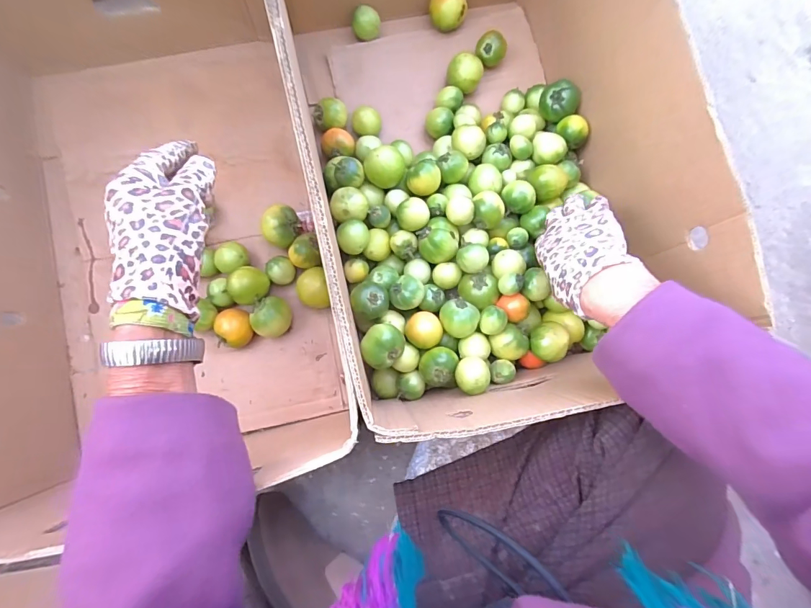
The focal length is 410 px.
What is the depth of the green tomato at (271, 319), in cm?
47.6
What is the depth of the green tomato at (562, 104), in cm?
51.0
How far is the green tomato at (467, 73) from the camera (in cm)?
53.9
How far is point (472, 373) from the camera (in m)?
0.412
